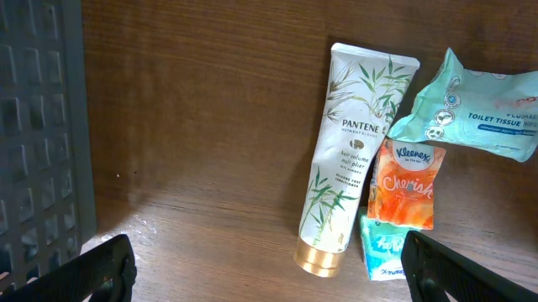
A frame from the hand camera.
### The Pantene tube seen at 371,75 closer than 0.47 meters to the fingertips?
[A] No [B] Yes
B

### The green packet seen at 475,107 closer than 0.12 meters to the fingertips?
[A] No [B] Yes
A

### The orange tissue pack seen at 408,162 closer than 0.3 meters to the fingertips?
[A] Yes [B] No
A

